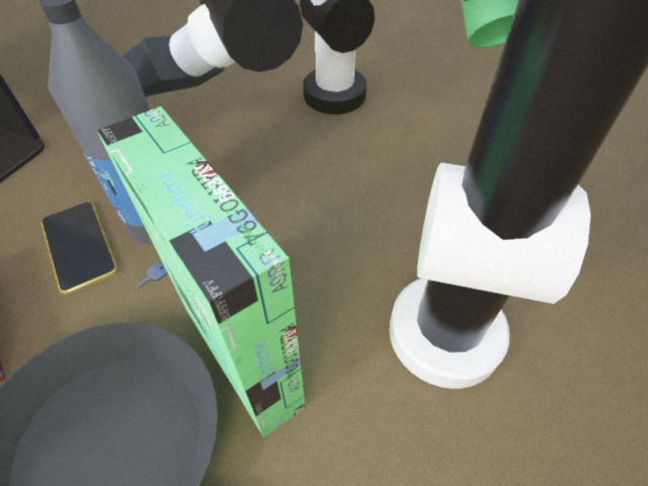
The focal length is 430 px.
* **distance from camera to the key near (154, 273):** 581 millimetres
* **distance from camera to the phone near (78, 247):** 603 millimetres
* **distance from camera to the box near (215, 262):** 255 millimetres
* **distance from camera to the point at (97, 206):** 664 millimetres
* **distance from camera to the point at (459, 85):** 870 millimetres
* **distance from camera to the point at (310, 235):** 627 millimetres
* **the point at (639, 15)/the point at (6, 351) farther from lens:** The point at (6, 351)
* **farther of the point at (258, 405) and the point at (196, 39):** The point at (196, 39)
